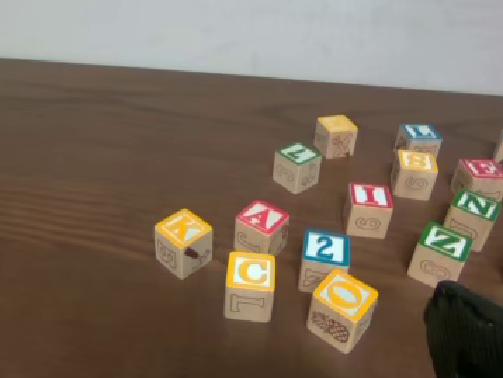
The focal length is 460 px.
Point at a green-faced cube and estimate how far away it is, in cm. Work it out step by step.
Position in the image: (298, 158)
Edge pixels: (291, 191), (301, 144)
Size in the image = √((301 - 291)² + (191 - 144)²) = 48 px
Physical size ≈ 4.2 cm
Depth = focal length × physical size / size in the image = 460 × 4.2 / 48 = 40.2 cm
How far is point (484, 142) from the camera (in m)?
0.47
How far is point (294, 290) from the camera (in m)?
0.31
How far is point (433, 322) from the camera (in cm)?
9.4
